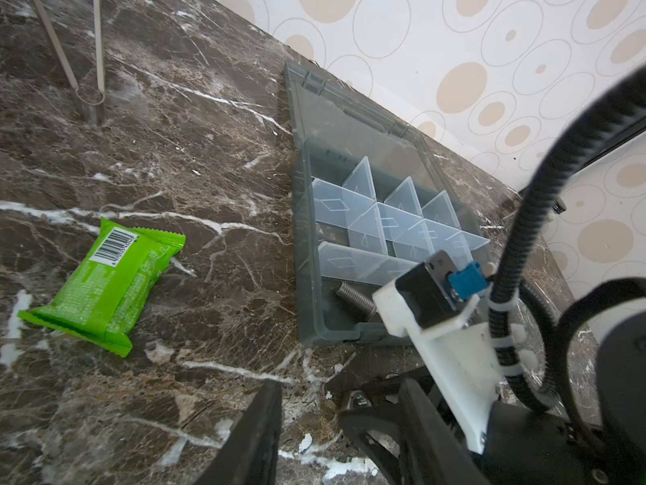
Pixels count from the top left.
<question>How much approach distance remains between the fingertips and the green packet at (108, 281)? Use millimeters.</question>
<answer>Close to 77 millimeters.</answer>
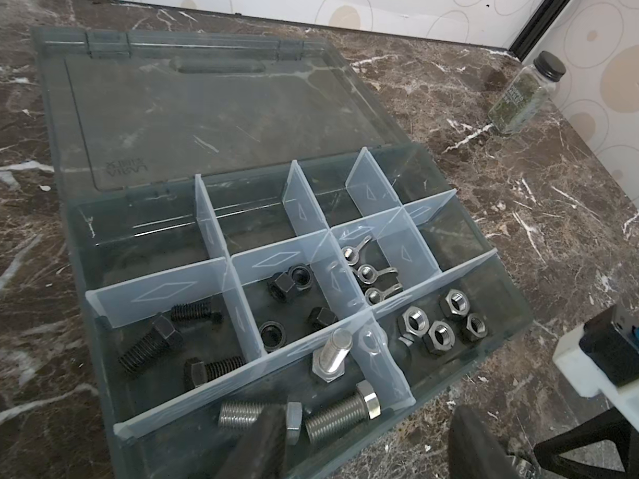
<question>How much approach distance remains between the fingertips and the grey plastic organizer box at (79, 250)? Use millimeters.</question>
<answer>Close to 116 millimeters.</answer>
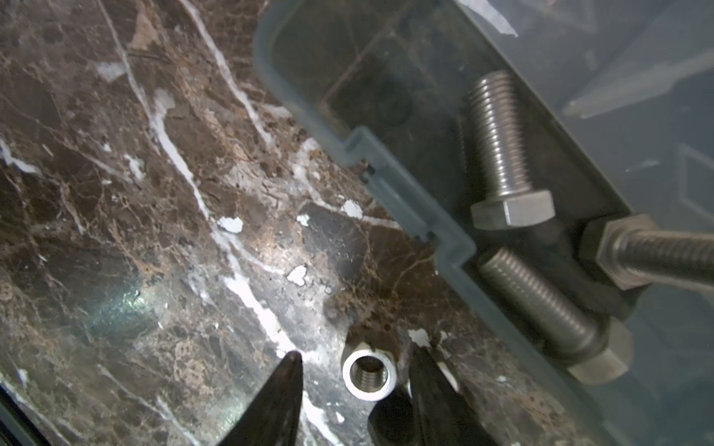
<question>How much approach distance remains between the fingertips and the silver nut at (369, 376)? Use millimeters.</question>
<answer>Close to 12 millimeters.</answer>
